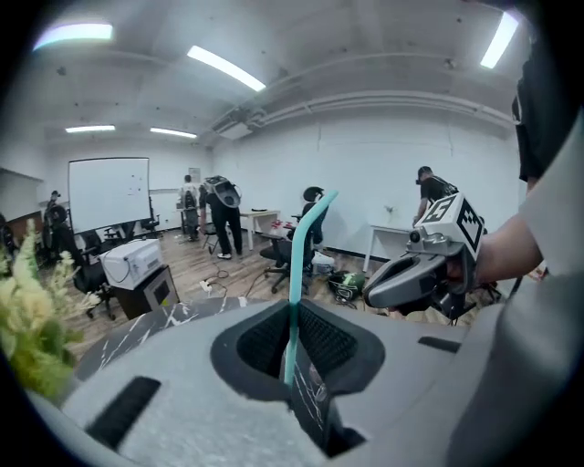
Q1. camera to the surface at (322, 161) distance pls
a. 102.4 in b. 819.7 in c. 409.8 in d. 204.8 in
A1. a. 102.4 in

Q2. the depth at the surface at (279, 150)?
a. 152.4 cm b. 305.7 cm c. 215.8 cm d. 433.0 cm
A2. b. 305.7 cm

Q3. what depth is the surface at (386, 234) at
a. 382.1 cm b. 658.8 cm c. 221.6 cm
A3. c. 221.6 cm

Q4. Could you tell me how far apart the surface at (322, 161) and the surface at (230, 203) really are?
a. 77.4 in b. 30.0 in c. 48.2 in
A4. a. 77.4 in

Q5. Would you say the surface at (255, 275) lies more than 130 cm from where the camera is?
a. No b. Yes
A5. b. Yes

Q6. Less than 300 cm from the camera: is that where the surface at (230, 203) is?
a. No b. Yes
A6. b. Yes

